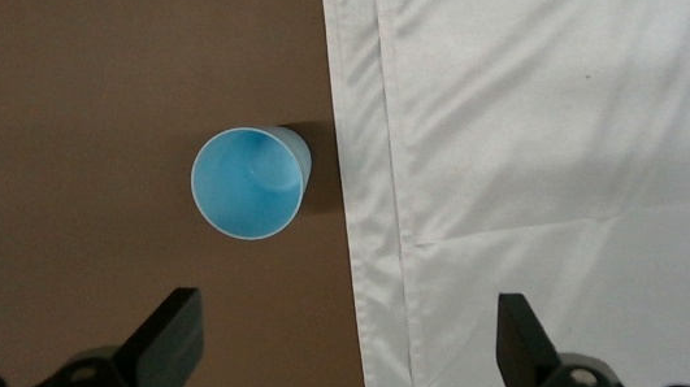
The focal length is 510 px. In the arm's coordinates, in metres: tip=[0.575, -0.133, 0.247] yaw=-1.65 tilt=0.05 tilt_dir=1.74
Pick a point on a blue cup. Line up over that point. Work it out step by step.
Blue cup: at (250, 177)
Spot straight below the gripper: (384, 170)
Gap right in the image ~ -0.111 m
Gap up in the image ~ -0.005 m
Image right, in the arm's axes = (cos(yaw), sin(yaw)) = (cos(-1.65), sin(-1.65)) = (-0.079, -0.997)
Image up, in the arm's axes = (-sin(yaw), cos(yaw)) = (0.997, -0.079)
Move = gap right * image right + gap up * image up = -0.111 * (-0.079, -0.997) + (-0.005) * (0.997, -0.079) = (0.004, 0.111) m
Goal = tip + move = (0.575, -0.133) + (0.004, 0.111) = (0.579, -0.022) m
Distance to move = sqrt(0.004**2 + 0.111**2) = 0.111 m
Lined up to begin with (within 0.02 m)? 0.111 >= 0.02, so no
